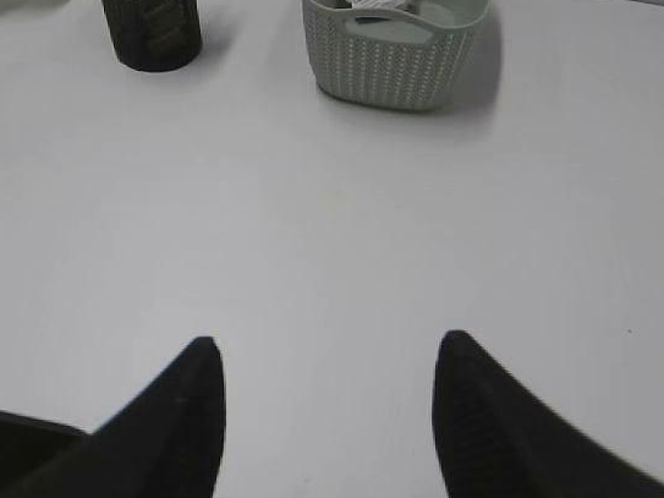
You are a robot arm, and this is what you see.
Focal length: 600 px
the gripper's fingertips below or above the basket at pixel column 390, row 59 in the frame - Below
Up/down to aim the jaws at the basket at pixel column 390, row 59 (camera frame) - Up
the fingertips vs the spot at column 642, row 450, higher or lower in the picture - Higher
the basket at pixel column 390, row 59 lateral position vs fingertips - Right by 5 centimetres
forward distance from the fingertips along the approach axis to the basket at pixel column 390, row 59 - 39 centimetres
